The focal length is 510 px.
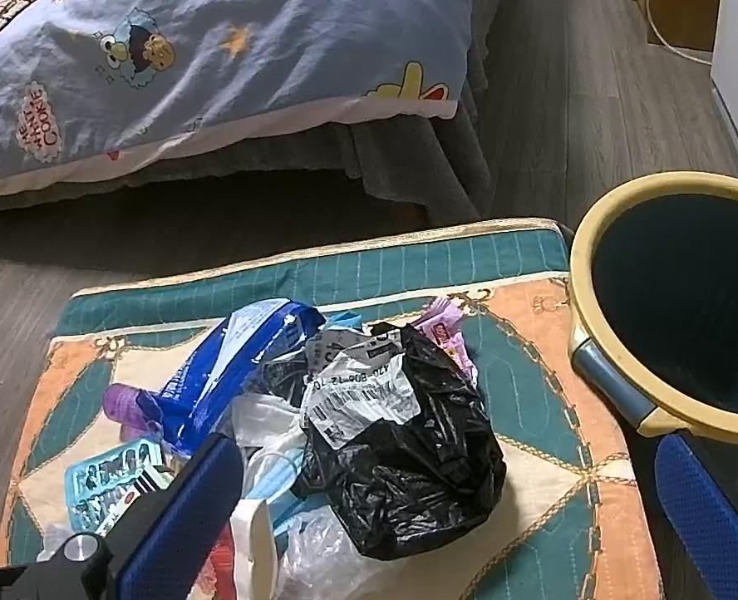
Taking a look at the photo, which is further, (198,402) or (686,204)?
(686,204)

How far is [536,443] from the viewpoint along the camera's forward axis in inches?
11.80

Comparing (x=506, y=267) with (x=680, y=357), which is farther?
(x=680, y=357)

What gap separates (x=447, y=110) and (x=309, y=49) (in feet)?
0.540

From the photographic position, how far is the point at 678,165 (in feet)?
2.566

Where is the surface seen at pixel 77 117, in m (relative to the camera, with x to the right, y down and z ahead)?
(-0.512, -0.304, 0.737)

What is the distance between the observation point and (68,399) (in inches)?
16.52

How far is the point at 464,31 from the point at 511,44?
921mm

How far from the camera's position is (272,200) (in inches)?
36.97

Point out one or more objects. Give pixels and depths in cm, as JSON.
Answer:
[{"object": "bin", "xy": [723, 312], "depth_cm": 44.2}, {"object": "cushion", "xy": [540, 587], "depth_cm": 24.2}]

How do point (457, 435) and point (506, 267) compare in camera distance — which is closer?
point (457, 435)

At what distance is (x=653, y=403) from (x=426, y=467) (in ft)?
0.470

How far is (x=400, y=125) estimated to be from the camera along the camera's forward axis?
59.3 centimetres

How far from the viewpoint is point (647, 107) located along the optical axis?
36.41 inches

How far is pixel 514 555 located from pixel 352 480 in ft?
0.340

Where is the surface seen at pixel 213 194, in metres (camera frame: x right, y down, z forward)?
(-0.324, -0.212, 1.004)

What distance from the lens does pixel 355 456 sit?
0.267m

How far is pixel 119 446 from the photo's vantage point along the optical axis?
376 mm
